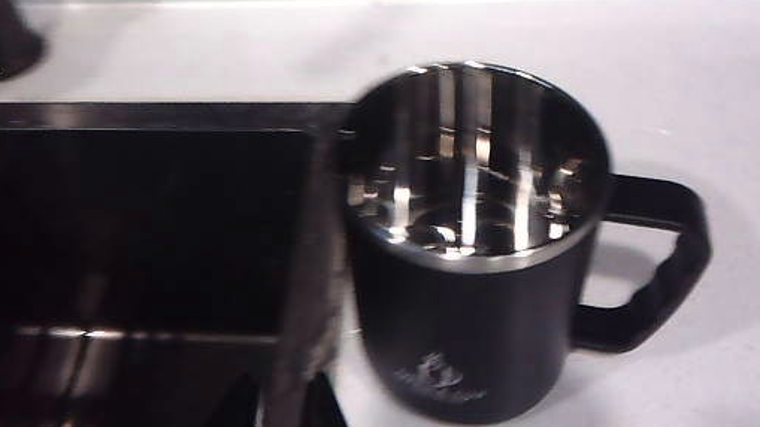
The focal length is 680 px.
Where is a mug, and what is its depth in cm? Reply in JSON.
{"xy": [481, 185], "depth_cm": 24.5}
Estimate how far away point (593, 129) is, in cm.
20.6
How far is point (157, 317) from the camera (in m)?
0.45
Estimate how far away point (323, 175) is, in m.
0.35
